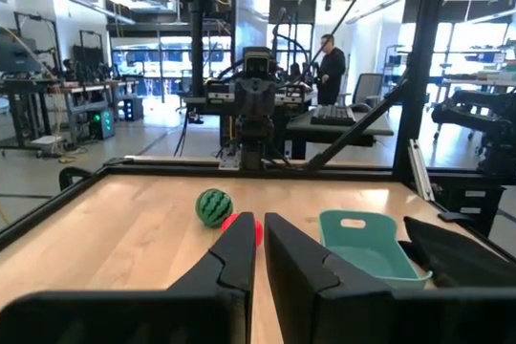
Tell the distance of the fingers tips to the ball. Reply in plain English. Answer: The separation between the fingertips and the ball measures 0.404 m.
